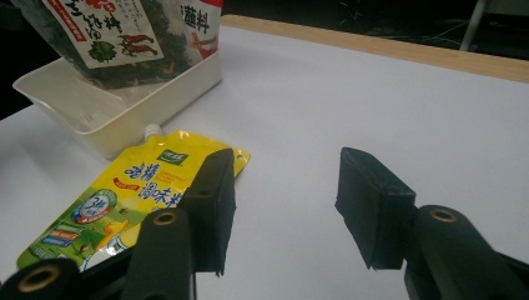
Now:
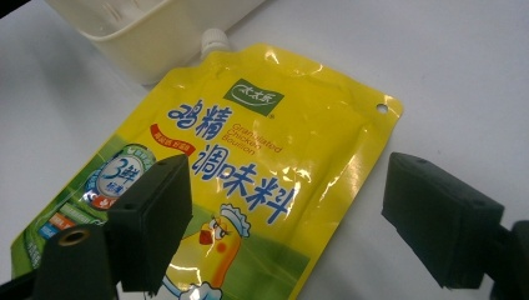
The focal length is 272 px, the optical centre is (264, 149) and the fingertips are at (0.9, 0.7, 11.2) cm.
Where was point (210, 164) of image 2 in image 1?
[147, 191]
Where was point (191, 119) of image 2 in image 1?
[138, 173]
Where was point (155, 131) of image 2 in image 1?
[116, 181]
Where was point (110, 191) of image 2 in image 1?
[88, 214]
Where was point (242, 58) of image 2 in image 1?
[168, 138]
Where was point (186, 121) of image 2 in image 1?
[135, 174]
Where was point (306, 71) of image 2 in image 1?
[202, 143]
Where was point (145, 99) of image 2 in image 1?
[110, 166]
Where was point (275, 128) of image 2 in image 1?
[182, 170]
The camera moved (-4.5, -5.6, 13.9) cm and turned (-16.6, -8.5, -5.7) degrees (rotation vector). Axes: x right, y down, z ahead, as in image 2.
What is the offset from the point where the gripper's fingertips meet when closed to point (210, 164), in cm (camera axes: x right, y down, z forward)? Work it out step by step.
In image 1: (147, 191)
Lens distortion: small
With the camera's turn undone = (147, 191) rotated by (16.6, 8.5, 5.7) degrees = (193, 102)
Disparity in y = 102 - 164 = -62 px
Pixels from centre = 102 - 149 = -47 px
Depth = (focal length * move down - pixels from centre * move ahead) / disparity = (272 * (-5.6) - (-47) * 13.9) / (-62) = (-1523.2 - (-653.3)) / (-62) = -869.9 / (-62) = 14.0 cm
Right of the camera = (x - centre x) * depth / focal length = (210 - 264) * 14.0 / 272 = -2.8 cm
Down from the camera = (y - centre y) * depth / focal length = (164 - 149) * 14.0 / 272 = 0.8 cm
From the fingertips = (right, down, depth) - fingertips = (-2.8, 0.8, 14.0) - (0.9, 0.7, 11.2) = (-3.7, 0.1, 2.8) cm
Would the fingertips close on that exact spot? no
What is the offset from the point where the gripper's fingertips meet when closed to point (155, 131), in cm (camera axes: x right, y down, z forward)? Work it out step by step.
In image 1: (116, 181)
Lens distortion: small
With the camera's turn undone = (116, 181) rotated by (16.6, 8.5, 5.7) degrees = (165, 90)
Disparity in y = 90 - 131 = -41 px
Pixels from centre = 90 - 149 = -59 px
Depth = (focal length * move down - pixels from centre * move ahead) / disparity = (272 * (-5.6) - (-59) * 13.9) / (-41) = (-1523.2 - (-820.1)) / (-41) = -703.1 / (-41) = 17.1 cm
Right of the camera = (x - centre x) * depth / focal length = (155 - 264) * 17.1 / 272 = -6.9 cm
Down from the camera = (y - centre y) * depth / focal length = (131 - 149) * 17.1 / 272 = -1.1 cm
From the fingertips = (right, down, depth) - fingertips = (-6.9, -1.1, 17.1) - (0.9, 0.7, 11.2) = (-7.8, -1.8, 5.9) cm
Would the fingertips close on that exact spot? no
